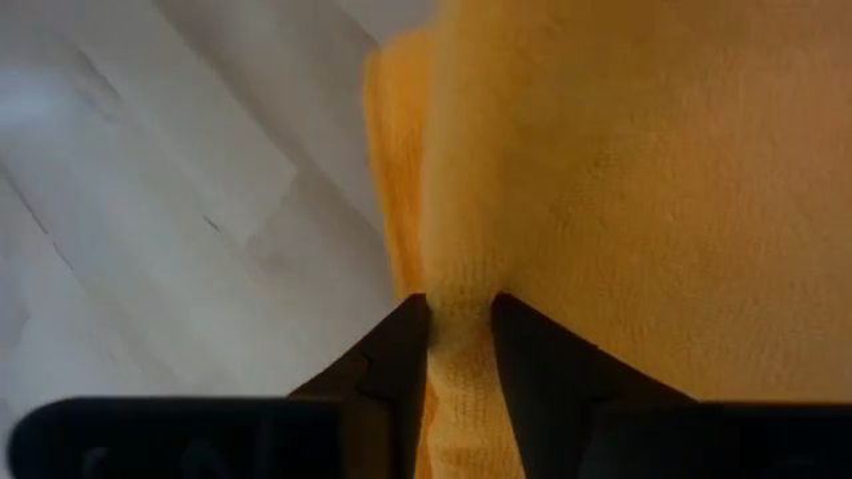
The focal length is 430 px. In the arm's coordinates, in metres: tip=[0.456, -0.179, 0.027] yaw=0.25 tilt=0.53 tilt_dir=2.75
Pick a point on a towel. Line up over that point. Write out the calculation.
Towel: pixel (610, 135)
Where the gripper would land: (471, 317)
Gap right in the picture: about 0.032 m
Gap up in the picture: about 0.047 m
Picture right, in the arm's axes = (cos(yaw), sin(yaw)) = (cos(0.25), sin(0.25)) = (0.969, 0.247)
Picture up, in the arm's axes = (-sin(yaw), cos(yaw)) = (-0.247, 0.969)
Move = gap right * picture right + gap up * picture up = 0.032 * (0.969, 0.247) + 0.047 * (-0.247, 0.969) = (0.019, 0.053) m
Target = tip + move = (0.456, -0.179) + (0.019, 0.053) = (0.475, -0.126) m
Length of the move = sqrt(0.019^2 + 0.053^2) = 0.056 m
Already lined up (within 0.02 m)? 0.056 >= 0.02, so no
